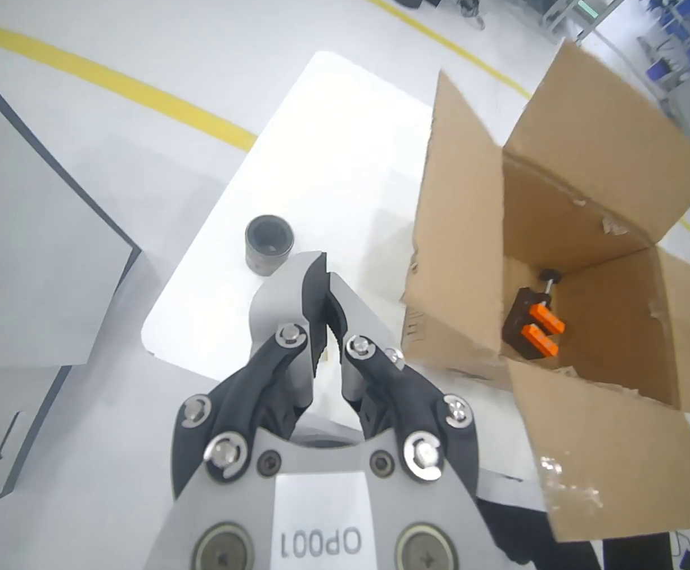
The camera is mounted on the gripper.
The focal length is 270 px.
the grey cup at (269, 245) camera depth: 27.9 centimetres
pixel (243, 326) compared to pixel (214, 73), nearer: Pixel (243, 326)
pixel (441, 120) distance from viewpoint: 21.6 centimetres
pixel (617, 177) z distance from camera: 31.9 centimetres
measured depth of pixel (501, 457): 38.3 centimetres
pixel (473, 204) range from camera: 23.2 centimetres
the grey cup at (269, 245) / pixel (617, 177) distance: 43.1 centimetres
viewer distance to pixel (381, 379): 8.3 centimetres
